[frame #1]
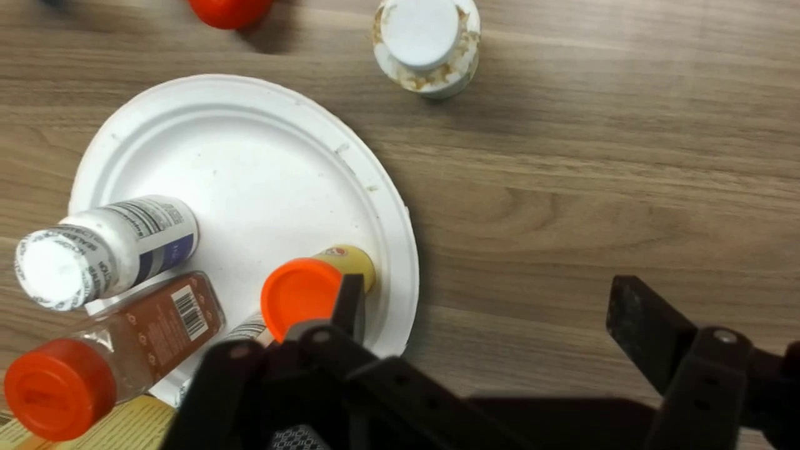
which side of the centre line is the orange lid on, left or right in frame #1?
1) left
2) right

1

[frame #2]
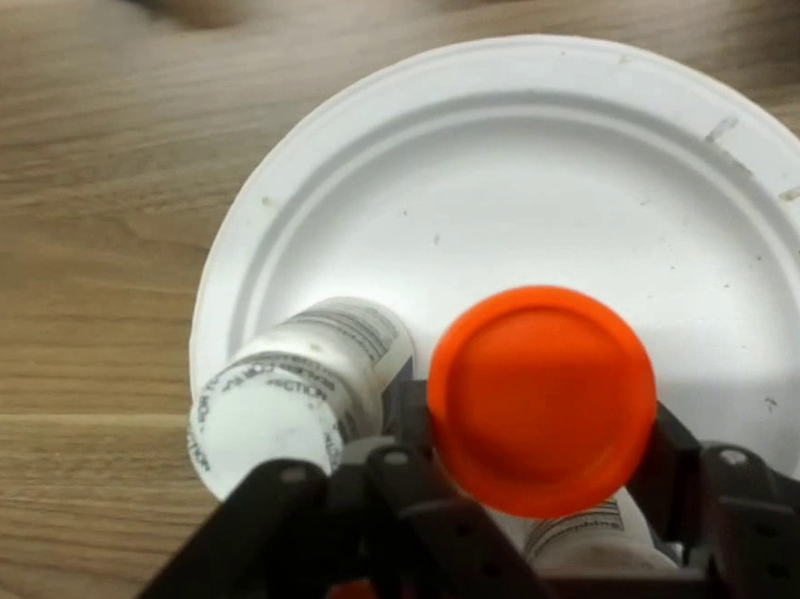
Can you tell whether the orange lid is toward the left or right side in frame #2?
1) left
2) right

2

